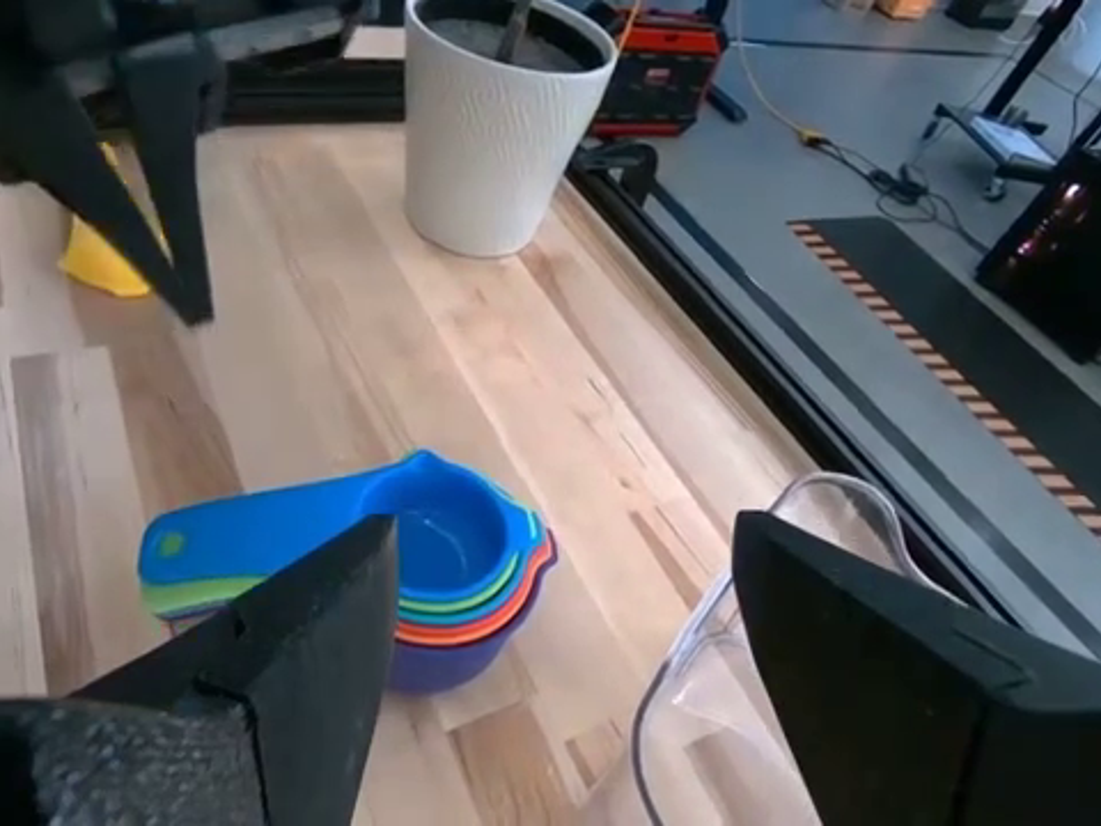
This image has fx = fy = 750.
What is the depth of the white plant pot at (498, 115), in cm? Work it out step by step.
Real span ≈ 11.2 cm
Edge pixels: (407, 128), (586, 128)
Span in the image = 586 - 407 = 179 px
Distance from the camera = focal length · real span / span in the image = 750 · 11.2 / 179 = 46.9 cm
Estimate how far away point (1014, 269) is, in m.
2.49
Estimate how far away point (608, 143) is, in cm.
61.4
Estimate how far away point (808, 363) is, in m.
2.02
